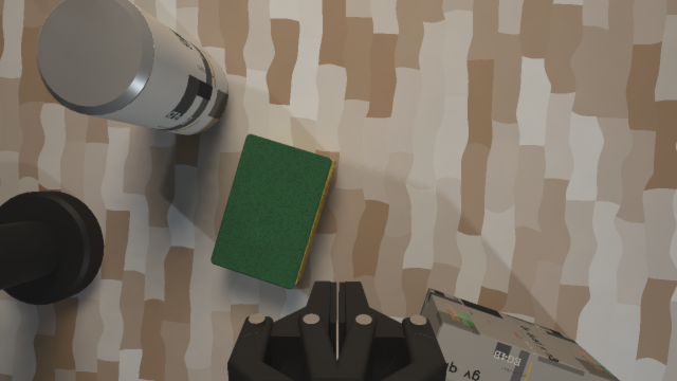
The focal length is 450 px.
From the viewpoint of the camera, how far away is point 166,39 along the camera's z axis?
0.824 ft

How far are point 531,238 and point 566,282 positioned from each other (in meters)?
0.040

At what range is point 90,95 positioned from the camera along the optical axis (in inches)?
9.18

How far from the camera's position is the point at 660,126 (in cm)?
32.0

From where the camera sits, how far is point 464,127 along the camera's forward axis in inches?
13.12

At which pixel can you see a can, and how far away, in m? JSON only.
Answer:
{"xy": [128, 68], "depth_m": 0.231}

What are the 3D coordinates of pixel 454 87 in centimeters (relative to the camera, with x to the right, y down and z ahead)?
(8.6, -7.7, 33.3)

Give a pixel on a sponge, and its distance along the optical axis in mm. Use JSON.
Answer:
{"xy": [273, 211], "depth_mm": 314}

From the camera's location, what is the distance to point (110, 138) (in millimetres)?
362

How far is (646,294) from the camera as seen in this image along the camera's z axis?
1.064 feet

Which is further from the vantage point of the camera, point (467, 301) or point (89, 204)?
point (89, 204)

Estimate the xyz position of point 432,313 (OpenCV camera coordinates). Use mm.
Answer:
(62, 82, 297)

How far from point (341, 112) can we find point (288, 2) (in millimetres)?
94

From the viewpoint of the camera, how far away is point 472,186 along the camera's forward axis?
1.097ft

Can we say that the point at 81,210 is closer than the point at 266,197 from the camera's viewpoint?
No

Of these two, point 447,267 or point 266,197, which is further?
point 447,267

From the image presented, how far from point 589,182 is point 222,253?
270 millimetres

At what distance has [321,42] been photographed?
0.342 m

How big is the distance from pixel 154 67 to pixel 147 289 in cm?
20.1
